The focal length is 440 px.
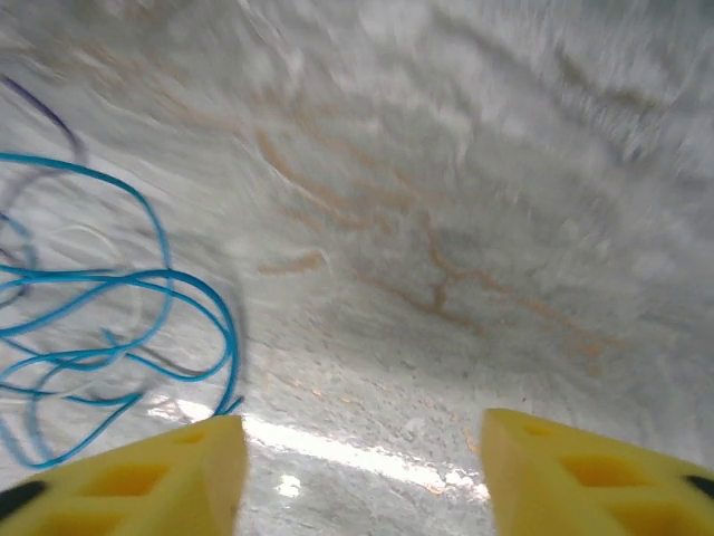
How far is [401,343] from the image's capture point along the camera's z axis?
149 mm

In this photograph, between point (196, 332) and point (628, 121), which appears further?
point (196, 332)

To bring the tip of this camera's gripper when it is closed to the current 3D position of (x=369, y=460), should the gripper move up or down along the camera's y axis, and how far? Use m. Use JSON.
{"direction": "down", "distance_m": 0.032}

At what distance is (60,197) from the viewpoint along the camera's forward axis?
0.170 metres

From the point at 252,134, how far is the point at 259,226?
0.033 meters

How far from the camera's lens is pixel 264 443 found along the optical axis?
0.158 metres

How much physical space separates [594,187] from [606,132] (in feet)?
0.058

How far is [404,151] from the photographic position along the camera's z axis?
0.148 meters

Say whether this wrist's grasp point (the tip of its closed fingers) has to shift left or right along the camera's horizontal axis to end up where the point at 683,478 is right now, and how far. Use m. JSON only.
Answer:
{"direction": "right", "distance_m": 0.046}

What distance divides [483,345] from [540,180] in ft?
0.188

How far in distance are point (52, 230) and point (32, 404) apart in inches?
2.77

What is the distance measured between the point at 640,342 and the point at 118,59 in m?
0.211

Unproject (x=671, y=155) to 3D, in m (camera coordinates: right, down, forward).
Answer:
(0.098, -0.035, 0.135)

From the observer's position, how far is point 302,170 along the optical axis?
154 millimetres

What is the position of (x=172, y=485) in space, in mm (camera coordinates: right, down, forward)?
(-28, 32, 64)

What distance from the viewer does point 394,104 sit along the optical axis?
149mm

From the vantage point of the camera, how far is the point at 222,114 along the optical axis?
0.520 feet

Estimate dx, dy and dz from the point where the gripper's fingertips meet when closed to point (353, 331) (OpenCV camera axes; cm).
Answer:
(-0.3, -1.4, 5.9)

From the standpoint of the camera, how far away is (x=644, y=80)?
0.446 ft

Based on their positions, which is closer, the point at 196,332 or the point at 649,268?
the point at 649,268

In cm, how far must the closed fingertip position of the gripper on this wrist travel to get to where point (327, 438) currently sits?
6.7

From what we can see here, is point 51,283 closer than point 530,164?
No

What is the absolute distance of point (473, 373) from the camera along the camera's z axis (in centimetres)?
14.6

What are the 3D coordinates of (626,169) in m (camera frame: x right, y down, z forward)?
(0.085, -0.032, 0.137)

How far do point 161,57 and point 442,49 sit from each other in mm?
104
